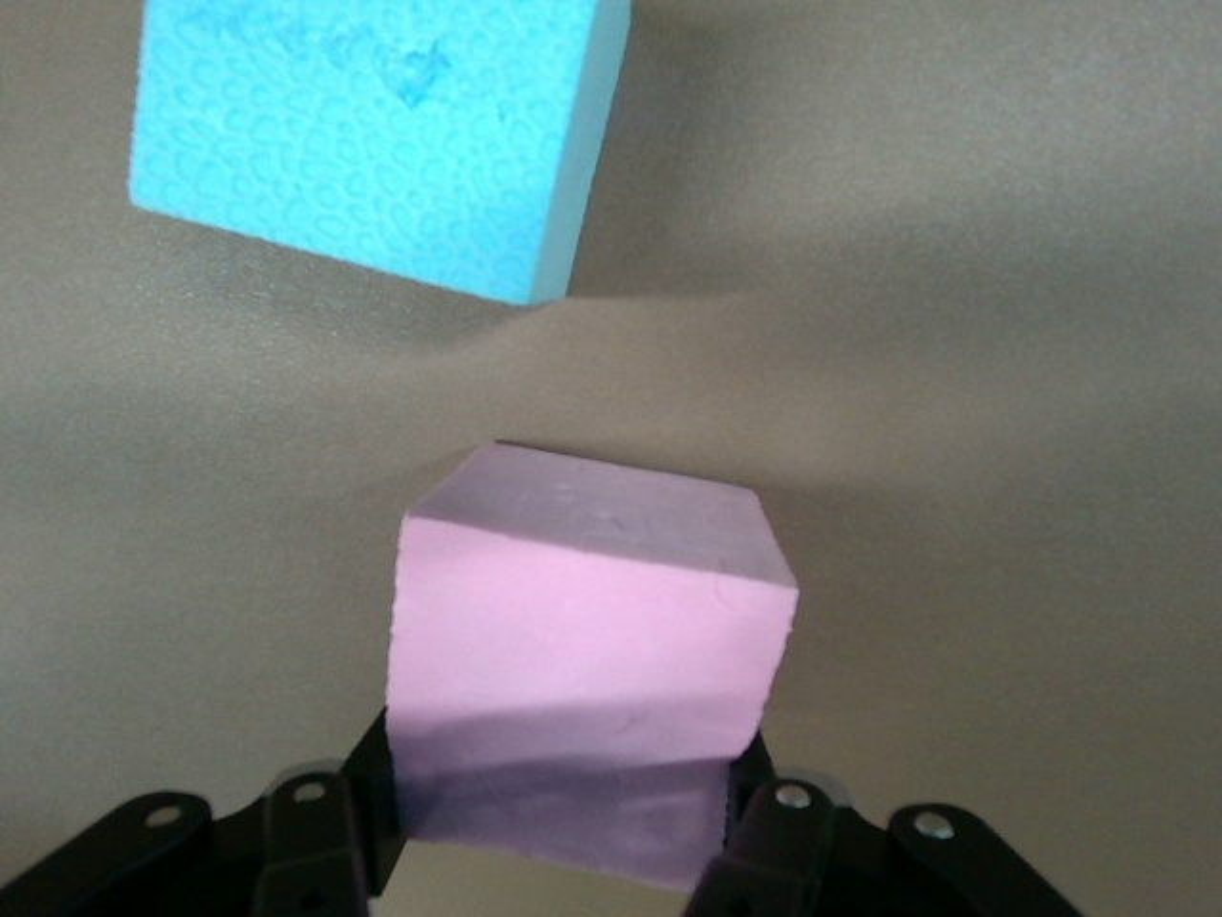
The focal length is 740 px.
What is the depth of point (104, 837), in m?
0.101
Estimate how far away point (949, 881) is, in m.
0.093
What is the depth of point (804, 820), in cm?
10.8
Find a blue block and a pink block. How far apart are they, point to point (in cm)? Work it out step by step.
Blue block: pixel (409, 138), depth ≈ 10.1 cm
Pink block: pixel (596, 610), depth ≈ 12.0 cm
Gap across the image ≈ 7.3 cm
Depth gap = 12.0 - 10.1 = 1.9 cm
Distance = √(gap across the image² + depth gap²) = √(7.3² + 1.9²) = 7.5 cm
